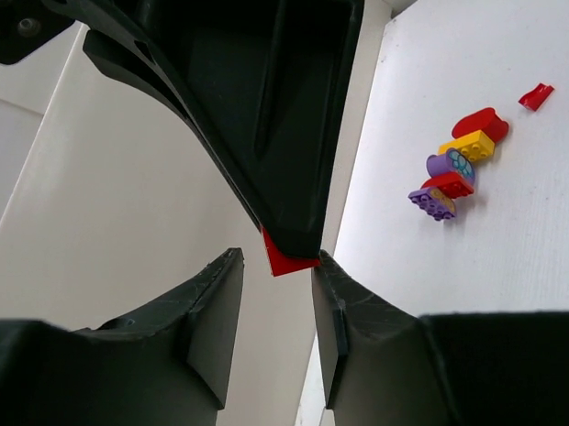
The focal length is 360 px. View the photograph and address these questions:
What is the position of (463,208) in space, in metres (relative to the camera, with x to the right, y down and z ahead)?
(0.246, -0.006, 0.488)

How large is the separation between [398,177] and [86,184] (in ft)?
1.659

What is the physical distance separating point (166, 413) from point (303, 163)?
8.0 centimetres

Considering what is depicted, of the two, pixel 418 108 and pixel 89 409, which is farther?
pixel 418 108

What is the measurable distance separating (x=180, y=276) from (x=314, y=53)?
0.525 meters

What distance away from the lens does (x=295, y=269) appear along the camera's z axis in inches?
4.72

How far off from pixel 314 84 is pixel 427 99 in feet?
1.927

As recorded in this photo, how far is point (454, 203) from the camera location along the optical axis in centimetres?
48.6

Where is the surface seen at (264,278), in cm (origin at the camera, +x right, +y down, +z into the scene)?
(-3.6, 11.9, 65.7)

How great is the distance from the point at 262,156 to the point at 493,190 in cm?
43.9

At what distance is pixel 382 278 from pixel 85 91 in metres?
0.549

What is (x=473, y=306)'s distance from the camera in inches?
16.94

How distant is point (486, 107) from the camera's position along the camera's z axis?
0.510 m

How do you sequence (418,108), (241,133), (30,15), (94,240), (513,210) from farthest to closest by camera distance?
(418,108)
(94,240)
(513,210)
(30,15)
(241,133)

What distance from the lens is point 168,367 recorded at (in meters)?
0.063

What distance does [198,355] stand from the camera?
3.20 inches

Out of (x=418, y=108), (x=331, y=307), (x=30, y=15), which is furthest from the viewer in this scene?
(x=418, y=108)

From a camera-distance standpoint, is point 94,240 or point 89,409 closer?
point 89,409

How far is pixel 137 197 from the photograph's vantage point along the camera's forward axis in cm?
56.8

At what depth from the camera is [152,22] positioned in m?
0.109

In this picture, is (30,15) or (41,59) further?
(41,59)

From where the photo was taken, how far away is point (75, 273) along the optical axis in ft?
1.710

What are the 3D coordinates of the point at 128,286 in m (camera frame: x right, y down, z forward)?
(-0.241, 0.113, 0.550)
